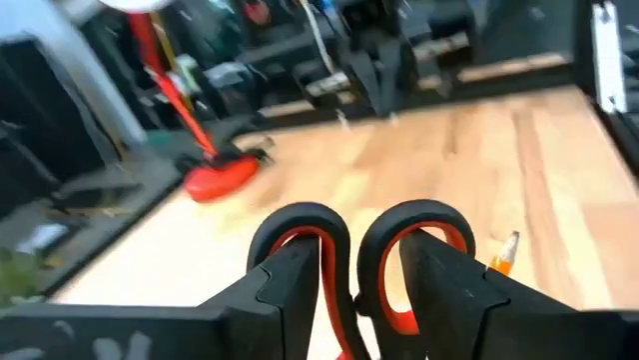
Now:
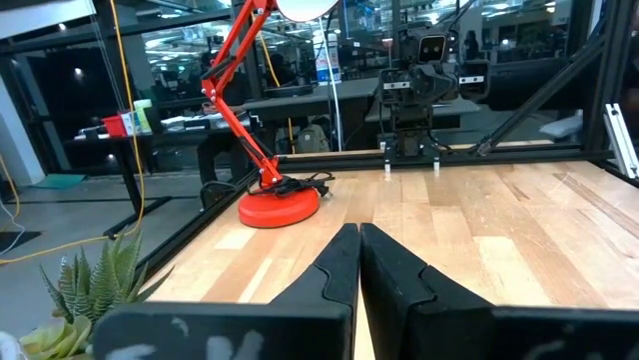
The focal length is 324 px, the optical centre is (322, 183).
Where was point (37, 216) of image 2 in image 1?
[142, 170]
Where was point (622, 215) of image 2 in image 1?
[540, 175]
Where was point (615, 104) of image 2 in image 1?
[607, 4]
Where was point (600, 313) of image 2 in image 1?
on the gripper
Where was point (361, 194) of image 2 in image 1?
[300, 158]
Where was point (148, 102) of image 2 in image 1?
[191, 59]
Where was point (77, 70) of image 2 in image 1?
hidden
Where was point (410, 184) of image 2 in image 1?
[352, 141]
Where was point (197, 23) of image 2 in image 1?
out of view
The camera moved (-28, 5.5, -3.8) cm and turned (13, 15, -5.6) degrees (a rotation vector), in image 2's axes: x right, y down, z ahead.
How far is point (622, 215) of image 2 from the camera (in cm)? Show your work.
Same point in image 1: (540, 175)
Lens distortion: small
Without the rotation = (540, 175) rotated by (-13, -15, 5.6) degrees = (433, 262)
Parallax in x = 433 - 622 = -189 px
Pixels from centre = 433 - 322 = 111 px
Depth = (focal length · move right - pixels from centre · move ahead) / parallax = (324 · (-28) - 111 · (-3.8)) / (-189) = (-9072 - (-421.8)) / (-189) = -8650.2 / (-189) = 45.8 cm
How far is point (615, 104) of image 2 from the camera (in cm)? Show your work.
Same point in image 1: (607, 4)
Lens distortion: small
Without the rotation = (607, 4) rotated by (-13, -15, 5.6) degrees = (477, 128)
Parallax in x = 477 - 615 = -138 px
Pixels from centre = 477 - 322 = 155 px
Depth = (focal length · move right - pixels from centre · move ahead) / parallax = (324 · (-28) - 155 · (-3.8)) / (-138) = (-9072 - (-589)) / (-138) = -8483 / (-138) = 61.5 cm
